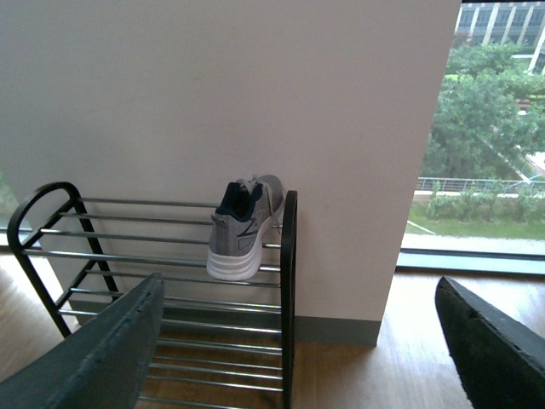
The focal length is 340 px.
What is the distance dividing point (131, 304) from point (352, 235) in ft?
2.313

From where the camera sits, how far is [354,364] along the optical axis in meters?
0.955

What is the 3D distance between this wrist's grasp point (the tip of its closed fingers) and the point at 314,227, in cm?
65.2

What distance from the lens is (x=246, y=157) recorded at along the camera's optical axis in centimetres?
66.5

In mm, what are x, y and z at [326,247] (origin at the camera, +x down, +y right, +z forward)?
(89, 123, 778)

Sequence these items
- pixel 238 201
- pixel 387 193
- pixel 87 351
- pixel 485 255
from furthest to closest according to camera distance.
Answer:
pixel 485 255 → pixel 387 193 → pixel 238 201 → pixel 87 351

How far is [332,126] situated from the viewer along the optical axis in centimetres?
61.7

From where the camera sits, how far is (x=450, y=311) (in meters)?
0.092

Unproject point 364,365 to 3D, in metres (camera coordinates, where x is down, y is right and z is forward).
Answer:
(0.442, 0.258, 0.953)

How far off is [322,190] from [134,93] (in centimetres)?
40.0

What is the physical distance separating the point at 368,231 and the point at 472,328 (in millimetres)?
679

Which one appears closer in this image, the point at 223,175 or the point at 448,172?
the point at 223,175

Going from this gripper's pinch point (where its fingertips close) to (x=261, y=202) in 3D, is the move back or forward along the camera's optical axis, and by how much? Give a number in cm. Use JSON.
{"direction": "forward", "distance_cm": 45.1}

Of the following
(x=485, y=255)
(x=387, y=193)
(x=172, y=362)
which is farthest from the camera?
(x=485, y=255)

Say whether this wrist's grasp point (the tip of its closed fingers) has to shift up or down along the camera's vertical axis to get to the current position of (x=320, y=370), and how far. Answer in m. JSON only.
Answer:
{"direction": "down", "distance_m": 0.427}

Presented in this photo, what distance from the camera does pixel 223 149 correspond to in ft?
2.168

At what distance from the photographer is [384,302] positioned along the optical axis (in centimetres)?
88.1

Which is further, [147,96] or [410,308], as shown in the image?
[410,308]

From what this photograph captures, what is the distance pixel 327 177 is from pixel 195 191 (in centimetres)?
27.8

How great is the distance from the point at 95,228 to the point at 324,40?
0.660m

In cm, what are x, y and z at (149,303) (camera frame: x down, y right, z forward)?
(2.4, -3.1, 8.5)

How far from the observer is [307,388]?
2.944 ft

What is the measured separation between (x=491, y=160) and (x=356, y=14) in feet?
2.656

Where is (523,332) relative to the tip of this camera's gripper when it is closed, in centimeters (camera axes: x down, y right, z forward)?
(0.5, 4.8, -2.5)

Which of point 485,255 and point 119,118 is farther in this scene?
point 485,255

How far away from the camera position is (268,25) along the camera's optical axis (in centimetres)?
53.3

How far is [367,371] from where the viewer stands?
939 millimetres
